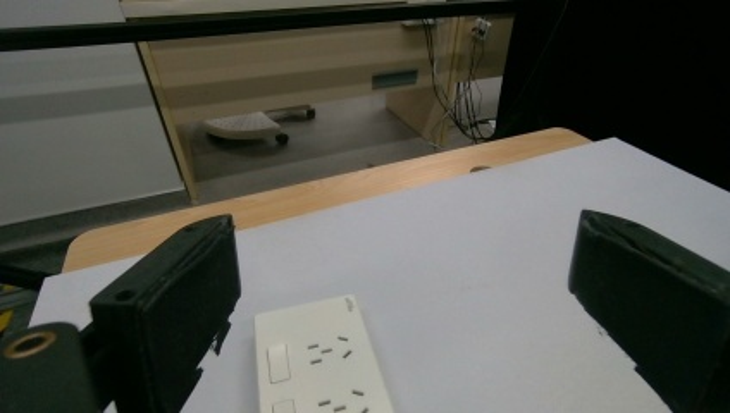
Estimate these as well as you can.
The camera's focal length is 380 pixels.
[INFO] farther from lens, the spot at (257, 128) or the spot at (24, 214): the spot at (257, 128)
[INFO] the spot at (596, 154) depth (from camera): 0.58 m
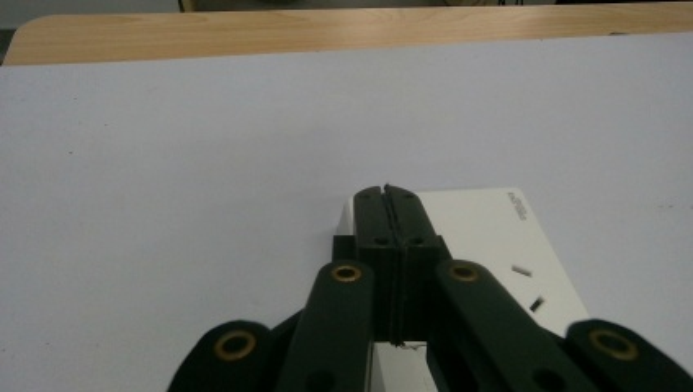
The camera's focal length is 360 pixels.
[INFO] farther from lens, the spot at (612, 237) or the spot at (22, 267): the spot at (612, 237)
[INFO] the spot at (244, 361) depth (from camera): 0.05 m
